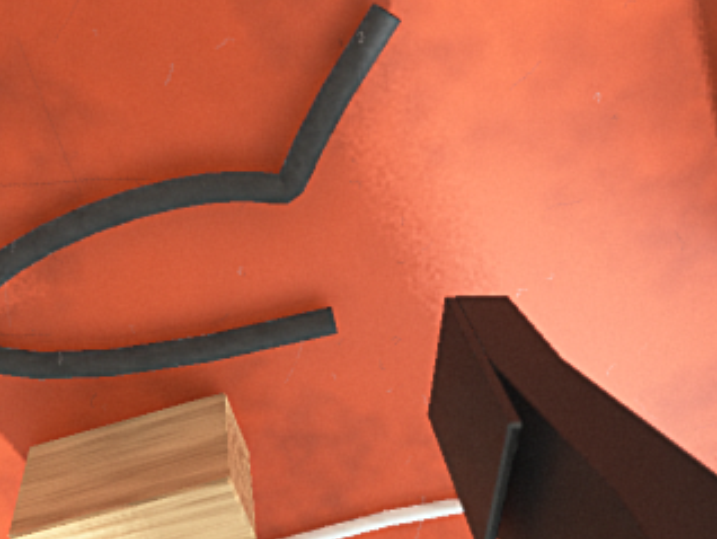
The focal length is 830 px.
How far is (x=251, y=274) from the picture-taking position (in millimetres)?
163

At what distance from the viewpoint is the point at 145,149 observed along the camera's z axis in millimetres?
147

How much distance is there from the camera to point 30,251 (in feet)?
0.48

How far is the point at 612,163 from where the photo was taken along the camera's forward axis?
0.544ft

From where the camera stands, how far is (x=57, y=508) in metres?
0.15

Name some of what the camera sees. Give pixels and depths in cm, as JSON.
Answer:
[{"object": "block", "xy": [134, 495], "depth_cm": 15.3}]
